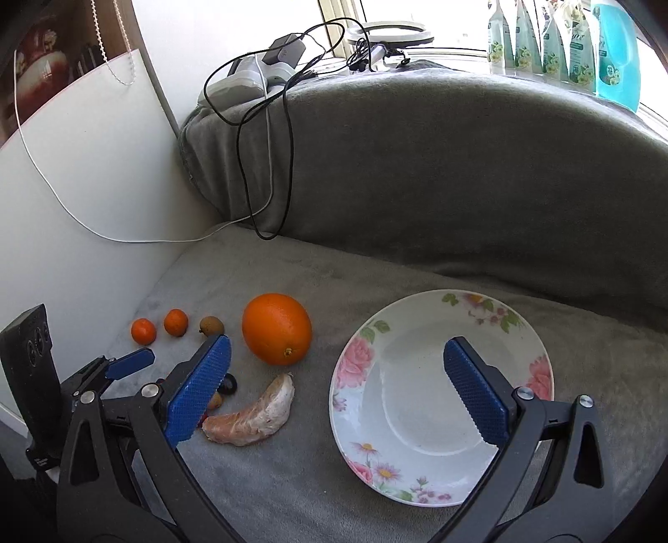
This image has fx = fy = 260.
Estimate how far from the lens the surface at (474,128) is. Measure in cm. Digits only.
16.0
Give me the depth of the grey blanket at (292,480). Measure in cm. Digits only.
15.5
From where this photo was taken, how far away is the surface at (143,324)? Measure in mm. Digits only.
286
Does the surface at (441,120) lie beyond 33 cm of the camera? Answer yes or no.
No
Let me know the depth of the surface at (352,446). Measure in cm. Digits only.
15.0
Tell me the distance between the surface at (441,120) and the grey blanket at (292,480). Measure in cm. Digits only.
31.8
